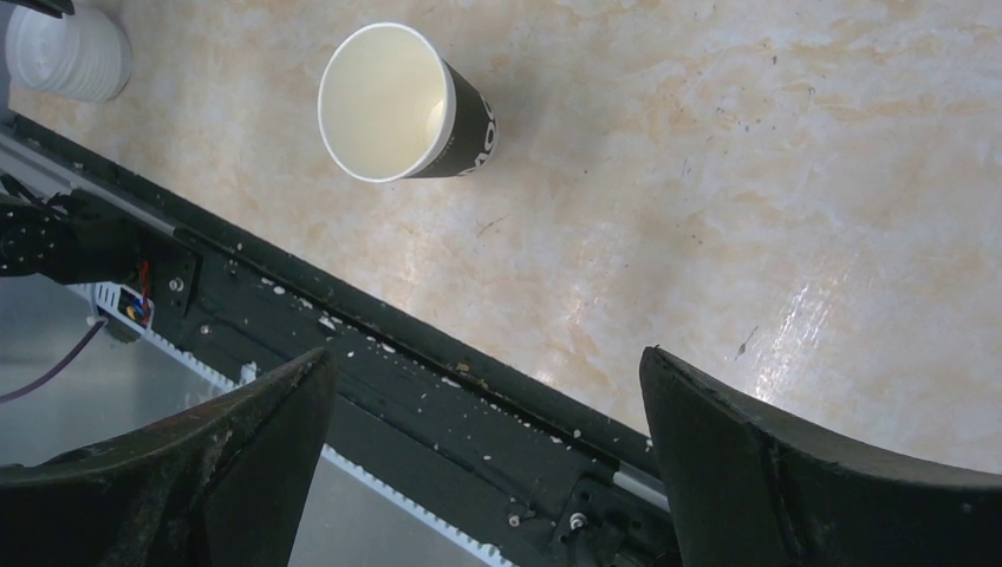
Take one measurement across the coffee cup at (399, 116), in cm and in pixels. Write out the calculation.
Physical size ≈ 8.7 cm
Edge pixels: (344, 171), (451, 66)
Apparent size = √((451 − 344)² + (171 − 66)²) = 150 px
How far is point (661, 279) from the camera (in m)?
0.35
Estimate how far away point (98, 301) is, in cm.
56.6
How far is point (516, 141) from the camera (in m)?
0.38
